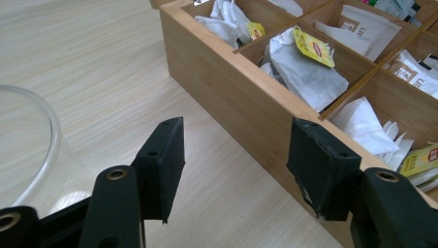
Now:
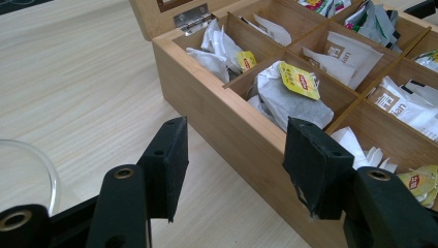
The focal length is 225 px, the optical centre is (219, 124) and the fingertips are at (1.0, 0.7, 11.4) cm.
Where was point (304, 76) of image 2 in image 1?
[318, 44]
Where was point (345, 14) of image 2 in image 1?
out of view
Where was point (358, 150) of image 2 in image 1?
[375, 120]
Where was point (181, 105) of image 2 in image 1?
[187, 79]
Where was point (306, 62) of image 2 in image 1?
[319, 33]
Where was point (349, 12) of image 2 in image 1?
out of view
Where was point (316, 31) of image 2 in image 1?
[330, 4]
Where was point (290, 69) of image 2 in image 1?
[304, 36]
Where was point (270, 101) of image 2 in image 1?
[282, 67]
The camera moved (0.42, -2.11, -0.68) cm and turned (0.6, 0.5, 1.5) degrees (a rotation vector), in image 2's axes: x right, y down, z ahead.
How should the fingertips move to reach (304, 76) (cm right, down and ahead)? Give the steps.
Same point in image 1: (318, 44)
Lens distortion: small
Corrected for the turn = (318, 44) rotated by (-0.6, -0.5, -1.5) degrees = (313, 44)
Disparity in y = 44 - 76 = -32 px
Pixels from centre = 44 - 124 = -80 px
Depth = (focal length * move down - pixels from centre * move ahead) / disparity = (225 * (-2.11) - (-80) * (-0.68)) / (-32) = (-474.75 - 54.4) / (-32) = -529.15 / (-32) = 16.5 cm
Right of the camera = (x - centre x) * depth / focal length = (304 - 219) * 16.5 / 225 = 6.2 cm
Down from the camera = (y - centre y) * depth / focal length = (76 - 124) * 16.5 / 225 = -3.5 cm
From the fingertips = (right, down, depth) - fingertips = (6.2, -3.5, 16.5) - (1.0, 0.7, 11.4) = (5.2, -4.2, 5.1) cm
Between the fingers? no
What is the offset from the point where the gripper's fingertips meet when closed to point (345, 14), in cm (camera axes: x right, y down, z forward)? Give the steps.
Same point in image 1: out of view, so can't triangulate
Depth ≈ 23.2 cm
Right of the camera ≈ 13.2 cm
Down from the camera ≈ -11.4 cm
From the fingertips = (right, down, depth) - fingertips = (13.2, -11.4, 23.2) - (1.0, 0.7, 11.4) = (12.2, -12.1, 11.8) cm
Between the fingers? no
